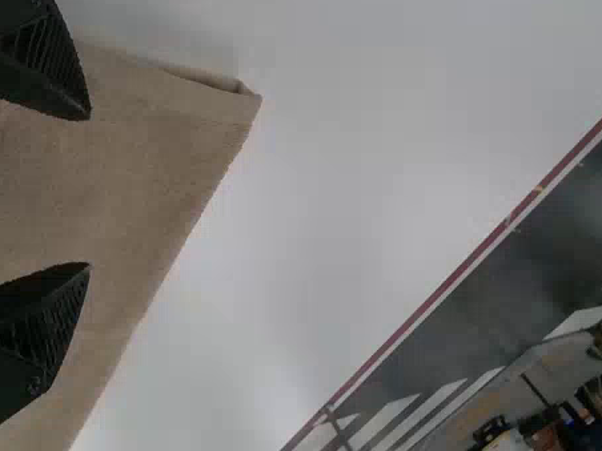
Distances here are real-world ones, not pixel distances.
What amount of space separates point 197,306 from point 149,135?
0.669ft

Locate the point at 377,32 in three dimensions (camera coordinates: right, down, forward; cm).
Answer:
(4.6, -11.5, 30.7)

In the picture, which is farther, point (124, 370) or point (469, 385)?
point (469, 385)

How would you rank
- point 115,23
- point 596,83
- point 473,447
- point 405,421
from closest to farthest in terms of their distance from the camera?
point 115,23 < point 596,83 < point 405,421 < point 473,447

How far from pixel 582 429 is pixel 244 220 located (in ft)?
34.527

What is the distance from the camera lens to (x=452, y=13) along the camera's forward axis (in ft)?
1.069

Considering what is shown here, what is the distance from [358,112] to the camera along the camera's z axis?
13.87 inches

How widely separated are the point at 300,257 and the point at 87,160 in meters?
0.231

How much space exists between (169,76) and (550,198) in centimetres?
324.5

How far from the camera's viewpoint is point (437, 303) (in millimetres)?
3459

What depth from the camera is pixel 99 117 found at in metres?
0.243

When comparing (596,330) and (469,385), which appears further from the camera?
(596,330)

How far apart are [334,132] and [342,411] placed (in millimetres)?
4171

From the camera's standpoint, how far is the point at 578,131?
53.8 cm

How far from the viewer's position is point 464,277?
334.0 cm

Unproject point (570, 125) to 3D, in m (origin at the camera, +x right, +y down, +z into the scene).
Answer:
(0.265, -0.099, 0.520)

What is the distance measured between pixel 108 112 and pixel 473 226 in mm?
442

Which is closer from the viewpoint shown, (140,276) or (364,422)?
(140,276)

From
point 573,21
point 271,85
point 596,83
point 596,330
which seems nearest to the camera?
point 271,85

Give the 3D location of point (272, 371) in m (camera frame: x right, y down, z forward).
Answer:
(-0.033, 0.166, 0.606)

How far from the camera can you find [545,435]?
1186.3 cm

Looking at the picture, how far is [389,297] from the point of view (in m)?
0.610

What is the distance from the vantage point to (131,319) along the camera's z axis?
1.198ft
